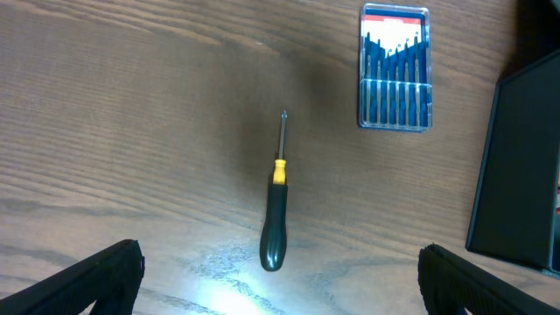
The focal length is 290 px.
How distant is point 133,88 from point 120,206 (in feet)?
0.387

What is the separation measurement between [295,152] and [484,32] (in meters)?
0.249

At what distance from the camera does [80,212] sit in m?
0.265

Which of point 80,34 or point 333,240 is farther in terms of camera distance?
point 80,34

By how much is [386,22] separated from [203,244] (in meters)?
0.294

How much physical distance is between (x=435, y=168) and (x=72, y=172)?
0.355m

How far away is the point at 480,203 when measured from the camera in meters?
0.273

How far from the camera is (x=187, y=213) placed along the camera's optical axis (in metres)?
0.268

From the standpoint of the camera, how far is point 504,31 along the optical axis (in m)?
0.309

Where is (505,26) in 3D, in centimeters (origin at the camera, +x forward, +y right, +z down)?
(31.1, 24.7, -14.5)

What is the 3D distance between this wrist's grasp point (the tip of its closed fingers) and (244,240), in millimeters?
179

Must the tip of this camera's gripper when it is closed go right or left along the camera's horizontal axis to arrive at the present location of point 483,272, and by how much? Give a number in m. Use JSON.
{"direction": "right", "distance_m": 0.053}

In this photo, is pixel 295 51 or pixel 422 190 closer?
pixel 422 190

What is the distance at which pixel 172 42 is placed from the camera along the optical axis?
0.971 feet

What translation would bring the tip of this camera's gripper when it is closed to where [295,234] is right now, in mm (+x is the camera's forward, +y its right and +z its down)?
(172, 14, 39)

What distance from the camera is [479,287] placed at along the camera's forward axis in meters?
0.067

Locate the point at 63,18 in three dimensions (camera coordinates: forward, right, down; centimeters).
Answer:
(29.7, -23.1, -14.7)

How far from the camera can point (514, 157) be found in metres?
0.253

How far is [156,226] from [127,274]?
0.193 metres

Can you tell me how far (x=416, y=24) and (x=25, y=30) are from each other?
1.352 feet

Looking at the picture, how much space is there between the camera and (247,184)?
274 millimetres

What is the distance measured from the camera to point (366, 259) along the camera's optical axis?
0.266 metres

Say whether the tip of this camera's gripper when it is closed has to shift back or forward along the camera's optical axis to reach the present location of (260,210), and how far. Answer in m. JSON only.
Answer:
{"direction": "forward", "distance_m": 0.175}

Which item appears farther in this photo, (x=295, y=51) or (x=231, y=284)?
(x=295, y=51)

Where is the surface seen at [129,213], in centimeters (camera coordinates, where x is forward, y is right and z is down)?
(26.6, -14.3, 5.3)
